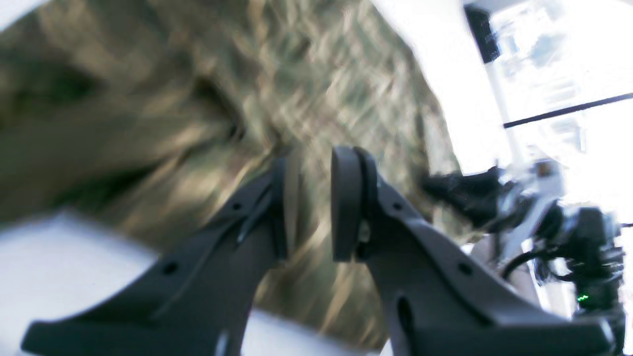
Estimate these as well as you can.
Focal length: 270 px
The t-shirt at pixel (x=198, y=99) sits 20 cm from the camera.
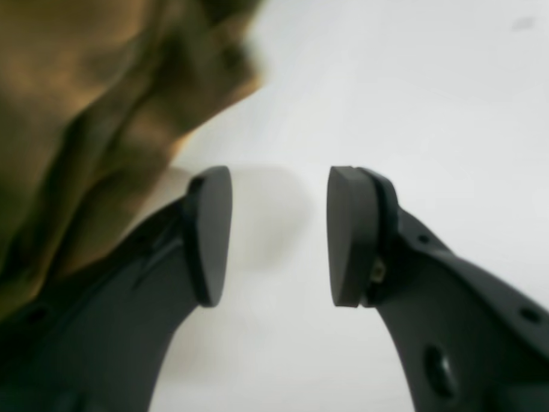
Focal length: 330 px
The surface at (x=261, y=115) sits 14 cm from the camera.
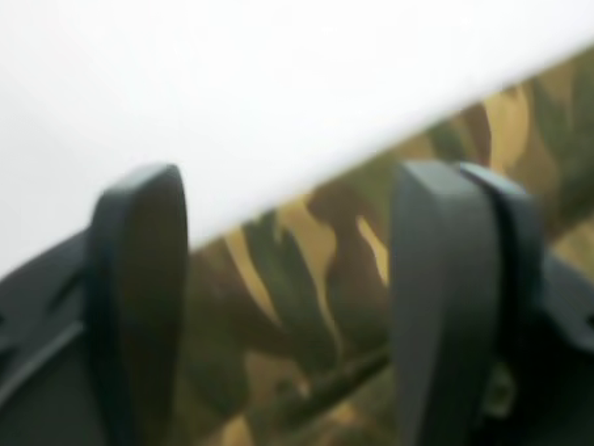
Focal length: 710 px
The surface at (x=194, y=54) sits 24 cm from the camera.
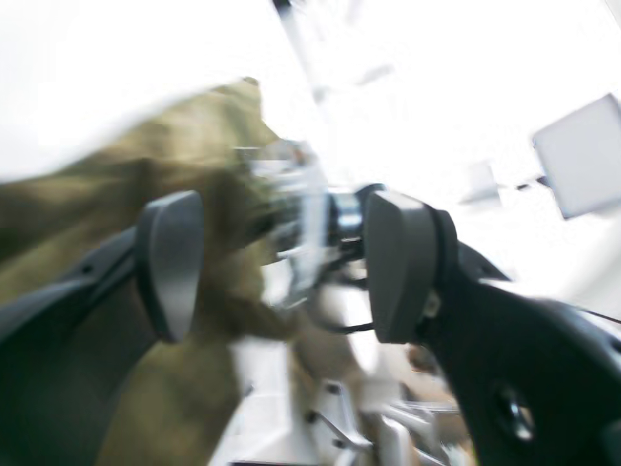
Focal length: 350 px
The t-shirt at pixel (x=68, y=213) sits 19 cm from the camera.
